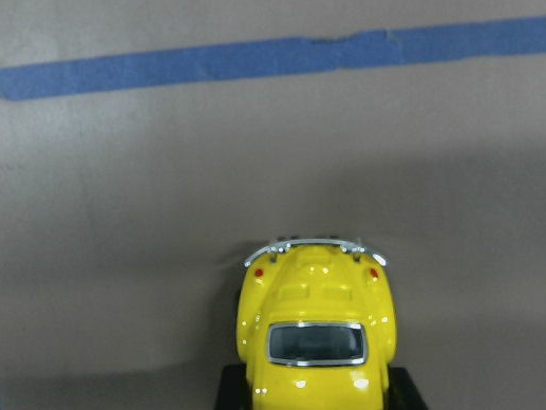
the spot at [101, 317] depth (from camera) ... 16.3 centimeters
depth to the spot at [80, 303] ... 16.3 centimeters
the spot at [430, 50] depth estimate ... 14.0 centimeters
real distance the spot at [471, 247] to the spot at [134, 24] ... 12.1 centimeters
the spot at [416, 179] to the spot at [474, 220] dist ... 2.2 centimeters
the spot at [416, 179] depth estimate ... 14.6 centimeters
